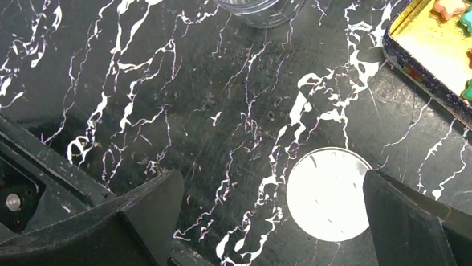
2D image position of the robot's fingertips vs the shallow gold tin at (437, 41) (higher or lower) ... Lower.
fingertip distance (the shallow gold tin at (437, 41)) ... 22.0 cm.
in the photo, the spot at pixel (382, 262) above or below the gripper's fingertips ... Below.
